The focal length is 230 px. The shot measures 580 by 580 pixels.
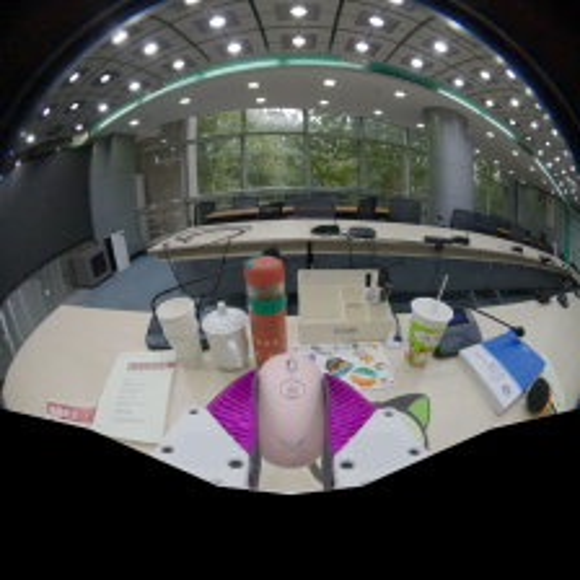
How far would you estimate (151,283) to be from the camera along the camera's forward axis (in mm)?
2769

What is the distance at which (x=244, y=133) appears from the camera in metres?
4.041

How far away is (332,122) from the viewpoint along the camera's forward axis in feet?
13.399

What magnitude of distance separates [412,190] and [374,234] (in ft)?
15.747

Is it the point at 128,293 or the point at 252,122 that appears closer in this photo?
the point at 128,293

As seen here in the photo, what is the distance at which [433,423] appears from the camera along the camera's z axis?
277 millimetres

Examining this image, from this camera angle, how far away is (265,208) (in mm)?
2492

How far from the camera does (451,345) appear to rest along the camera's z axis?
423mm

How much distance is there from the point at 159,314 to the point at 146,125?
17.689 feet

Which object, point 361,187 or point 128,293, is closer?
point 128,293

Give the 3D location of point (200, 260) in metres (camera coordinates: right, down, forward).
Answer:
(-0.749, -0.243, 1.783)

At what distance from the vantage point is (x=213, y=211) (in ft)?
14.010

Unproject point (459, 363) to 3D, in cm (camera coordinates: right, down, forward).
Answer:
(39.5, 17.4, 39.4)

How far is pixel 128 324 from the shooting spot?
22.65 inches

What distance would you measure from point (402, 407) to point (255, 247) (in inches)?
54.54

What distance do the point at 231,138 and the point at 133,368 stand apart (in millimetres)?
5200

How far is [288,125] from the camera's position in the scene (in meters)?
4.071

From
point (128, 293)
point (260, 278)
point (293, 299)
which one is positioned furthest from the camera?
point (128, 293)

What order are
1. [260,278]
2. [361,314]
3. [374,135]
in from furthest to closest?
[374,135] > [361,314] > [260,278]

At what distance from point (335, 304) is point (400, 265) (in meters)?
1.447

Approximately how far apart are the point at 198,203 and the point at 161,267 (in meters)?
1.803

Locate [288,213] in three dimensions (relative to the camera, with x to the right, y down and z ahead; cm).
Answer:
(-2.3, -104.0, 300.2)
